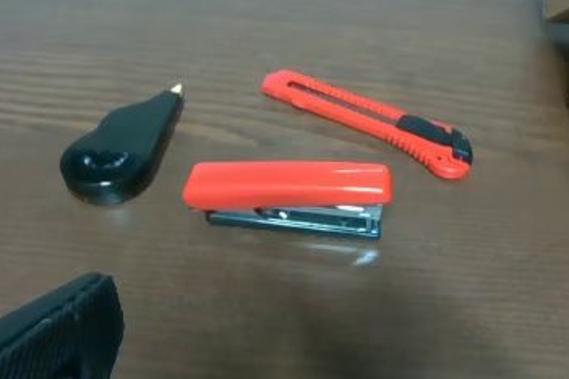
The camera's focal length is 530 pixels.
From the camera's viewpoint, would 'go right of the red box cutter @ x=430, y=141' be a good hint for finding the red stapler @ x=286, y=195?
no

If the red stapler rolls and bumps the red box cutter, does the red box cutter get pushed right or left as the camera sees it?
right

